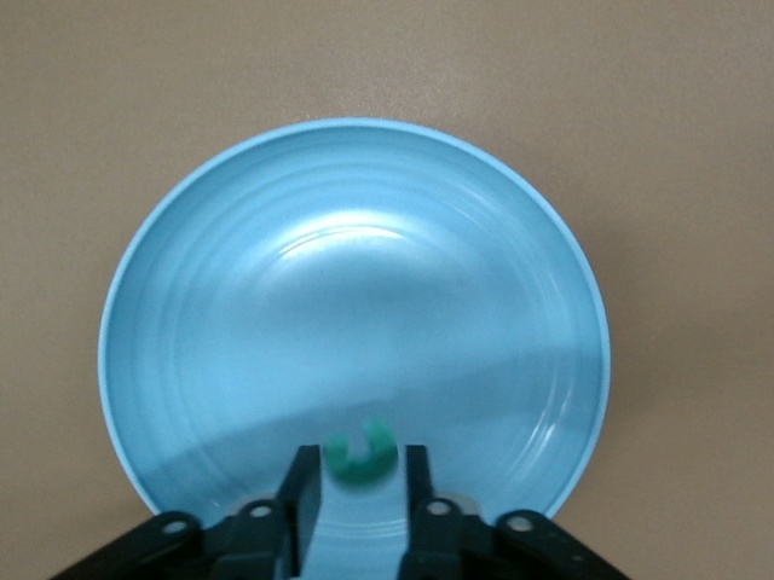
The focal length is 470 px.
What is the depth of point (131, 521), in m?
0.21
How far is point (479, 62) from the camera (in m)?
0.18
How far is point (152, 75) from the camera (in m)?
0.18
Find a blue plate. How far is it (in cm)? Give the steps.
Pixel: (347, 271)
Opposite edges: (103, 323), (604, 317)
Apparent size = sqrt((604 - 103)**2 + (323 - 317)**2) = 501 px
Actual size ~ 18.8 cm
Distance = focal length * actual size / apparent size = 470 * 18.8 / 501 = 17.6 cm
